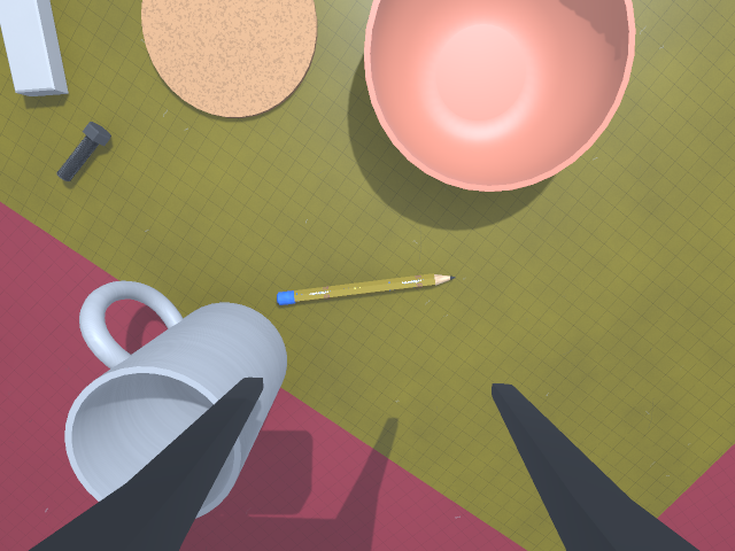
[request] Estimate how far from the lens the pencil at pixel (361,288) is. Report lengths in m.
[reply] 0.262
[request] What is the distance between the pencil at pixel (361,288) and the coaster at pixel (231,51), measured point to point in m?
[reply] 0.154
[request] How far is the bolt at pixel (84,150) from where the picture was taken in m?
[reply] 0.246
[request] Let me know the depth of the spot at pixel (115,408). Report lengths in m.
[reply] 0.217
[request] How much distance separates the camera from the mug at pixel (163,404) in m?
[reply] 0.257
[request] how far behind the block at pixel (32,47), depth-wise, is the spot at pixel (347,514) in m?
[reply] 0.074
[request] Quick check: how far is the bolt at pixel (84,150) from the spot at pixel (354,211) in m?
[reply] 0.160
